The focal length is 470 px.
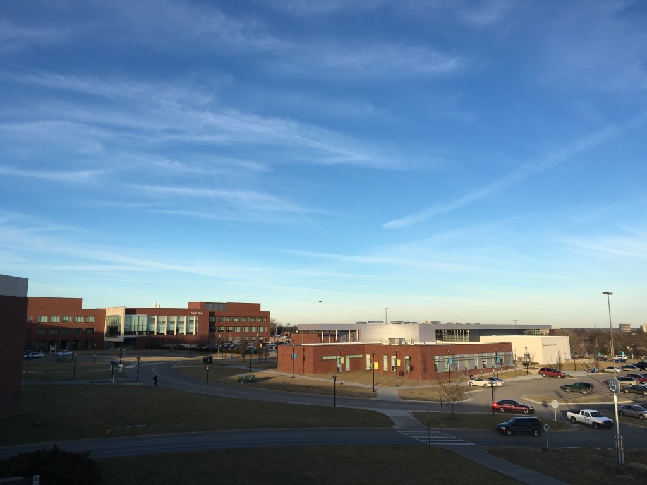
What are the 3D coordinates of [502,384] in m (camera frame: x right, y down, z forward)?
(27.18, 21.52, 70.88)

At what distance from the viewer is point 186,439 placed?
34.4m

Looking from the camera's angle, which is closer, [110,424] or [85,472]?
[85,472]

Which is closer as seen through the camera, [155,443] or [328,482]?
[328,482]

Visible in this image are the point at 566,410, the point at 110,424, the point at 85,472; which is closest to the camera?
the point at 85,472

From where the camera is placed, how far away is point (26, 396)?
47.2m

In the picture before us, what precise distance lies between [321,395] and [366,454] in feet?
96.7

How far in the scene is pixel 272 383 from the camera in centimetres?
6900

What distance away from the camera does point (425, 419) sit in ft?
147

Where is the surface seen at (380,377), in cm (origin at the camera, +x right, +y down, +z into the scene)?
(953, 2260, 7788)

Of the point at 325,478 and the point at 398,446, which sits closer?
the point at 325,478

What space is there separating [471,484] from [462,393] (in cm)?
3062

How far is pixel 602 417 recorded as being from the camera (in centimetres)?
4425

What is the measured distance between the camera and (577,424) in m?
45.7

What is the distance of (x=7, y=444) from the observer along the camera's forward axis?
3108cm

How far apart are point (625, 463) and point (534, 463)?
571 centimetres

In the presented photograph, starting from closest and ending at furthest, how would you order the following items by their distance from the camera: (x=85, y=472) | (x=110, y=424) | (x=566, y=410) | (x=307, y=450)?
(x=85, y=472)
(x=307, y=450)
(x=110, y=424)
(x=566, y=410)

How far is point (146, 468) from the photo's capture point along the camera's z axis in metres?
25.9

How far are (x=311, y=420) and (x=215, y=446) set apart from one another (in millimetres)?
11656

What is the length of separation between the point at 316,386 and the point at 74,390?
30.3m

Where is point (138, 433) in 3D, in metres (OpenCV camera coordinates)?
(-13.95, 14.42, 35.25)

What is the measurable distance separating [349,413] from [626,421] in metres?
27.9

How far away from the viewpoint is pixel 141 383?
65938 millimetres
